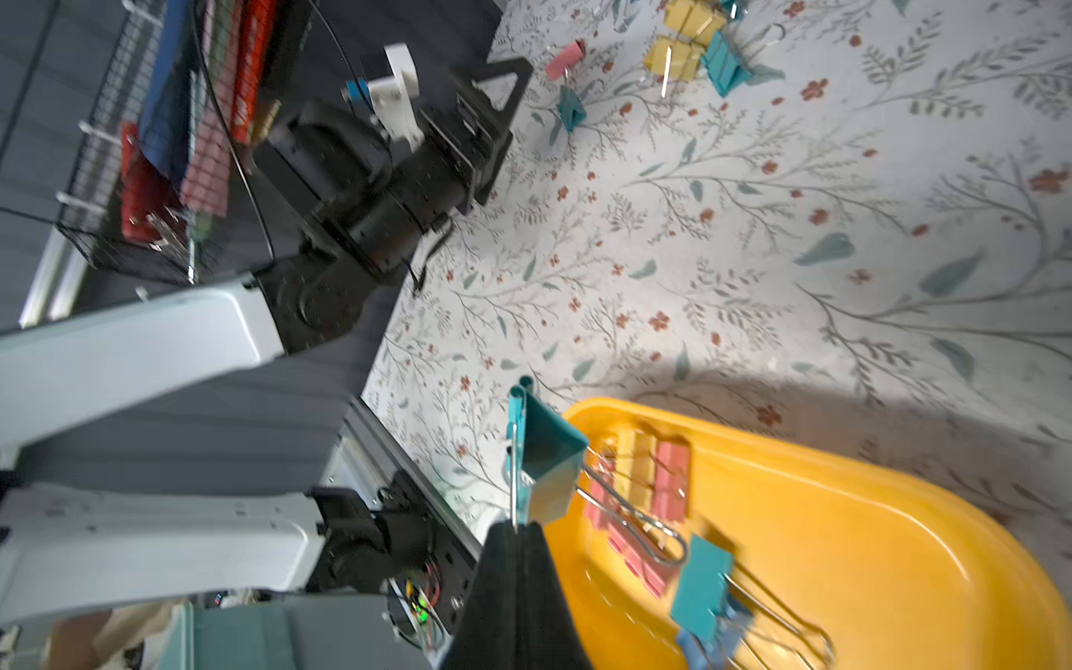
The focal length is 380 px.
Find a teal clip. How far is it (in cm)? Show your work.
Position in the image: (727, 73)
Endpoints: (708, 46), (737, 86)
Size in pixels = √((737 - 708)² + (86 - 46)²) = 49 px
Real size ≈ 4.5 cm
Depth = focal length · real size / size in pixels = 380 · 4.5 / 49 = 34.9 cm
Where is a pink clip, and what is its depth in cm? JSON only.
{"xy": [567, 59], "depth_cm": 47.6}
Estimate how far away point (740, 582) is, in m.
0.248
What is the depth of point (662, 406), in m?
0.313
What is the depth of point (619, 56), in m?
0.439
